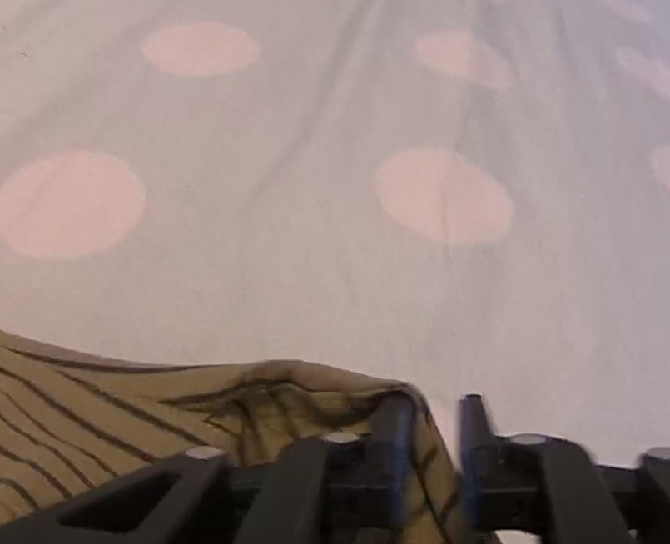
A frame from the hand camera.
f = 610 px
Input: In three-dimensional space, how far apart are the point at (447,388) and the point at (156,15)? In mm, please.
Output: I get 235 mm.
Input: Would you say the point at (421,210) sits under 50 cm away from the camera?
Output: yes
